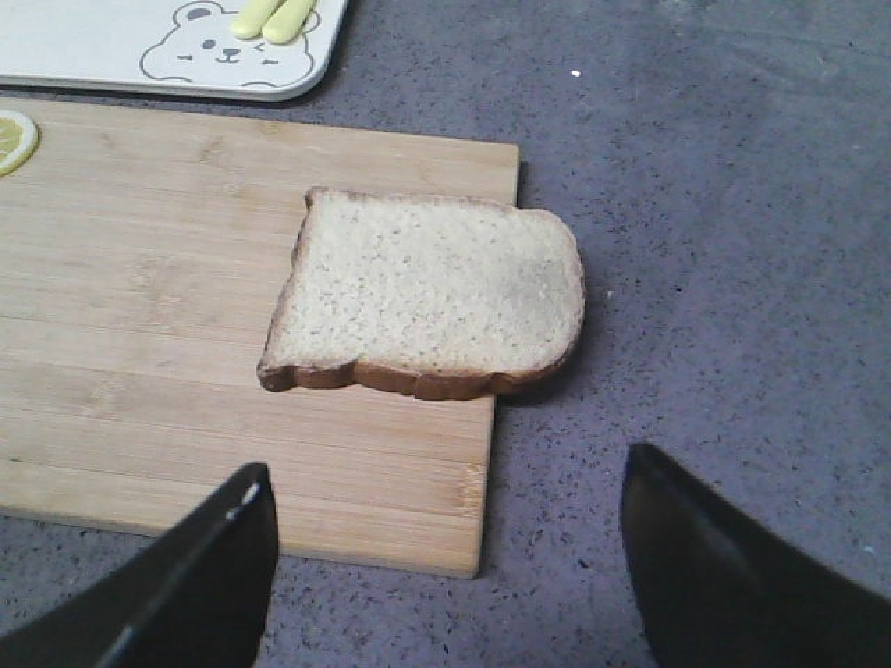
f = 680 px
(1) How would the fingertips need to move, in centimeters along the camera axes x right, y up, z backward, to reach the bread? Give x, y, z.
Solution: [-0.8, 4.3, -19.5]
